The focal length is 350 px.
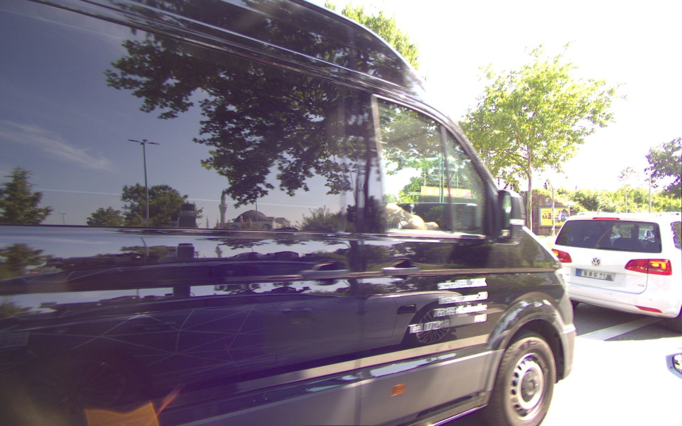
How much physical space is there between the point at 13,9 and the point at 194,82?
20.7 inches

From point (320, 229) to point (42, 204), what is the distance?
101cm

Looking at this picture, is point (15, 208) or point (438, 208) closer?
point (15, 208)

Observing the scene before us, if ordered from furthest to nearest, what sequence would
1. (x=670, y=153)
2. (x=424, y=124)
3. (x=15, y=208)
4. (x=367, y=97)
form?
(x=670, y=153) > (x=424, y=124) > (x=367, y=97) > (x=15, y=208)

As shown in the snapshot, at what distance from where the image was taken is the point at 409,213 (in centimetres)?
205

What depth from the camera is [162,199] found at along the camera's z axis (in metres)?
1.30

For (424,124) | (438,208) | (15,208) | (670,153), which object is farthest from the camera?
(670,153)

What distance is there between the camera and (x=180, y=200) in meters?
1.34

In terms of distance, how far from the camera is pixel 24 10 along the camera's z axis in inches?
43.0

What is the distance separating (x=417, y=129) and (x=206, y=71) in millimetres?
1462

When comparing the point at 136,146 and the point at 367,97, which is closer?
the point at 136,146

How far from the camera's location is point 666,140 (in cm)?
6535

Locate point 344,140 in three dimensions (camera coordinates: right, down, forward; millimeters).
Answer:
(5, -357, 1716)

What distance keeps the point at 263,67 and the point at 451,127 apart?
1.18m

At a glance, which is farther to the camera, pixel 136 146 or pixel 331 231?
pixel 331 231

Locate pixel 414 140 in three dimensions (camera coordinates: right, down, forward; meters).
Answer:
(0.52, -0.53, 2.55)

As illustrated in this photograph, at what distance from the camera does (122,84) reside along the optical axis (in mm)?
1288

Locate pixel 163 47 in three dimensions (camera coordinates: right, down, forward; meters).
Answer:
(-0.69, -0.62, 1.35)

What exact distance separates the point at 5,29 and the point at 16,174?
434mm

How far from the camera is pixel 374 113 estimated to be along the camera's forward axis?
6.78ft

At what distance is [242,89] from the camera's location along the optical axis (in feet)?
4.71

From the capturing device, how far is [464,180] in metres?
2.35

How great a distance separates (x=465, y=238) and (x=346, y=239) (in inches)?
37.4
